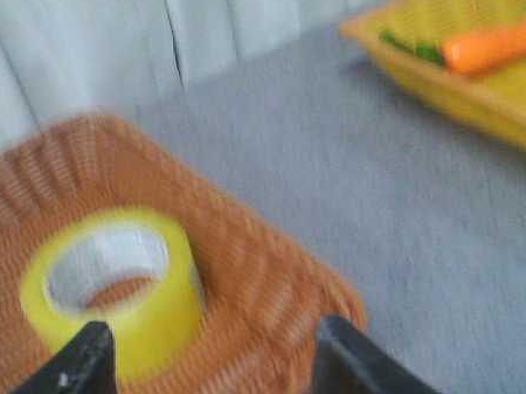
<question>Give me the width of the tape at x=118, y=244, please.</question>
<answer>0.10 m.</answer>
<question>How much distance separates the camera from the tape at x=118, y=244?</question>
<answer>0.39 m.</answer>
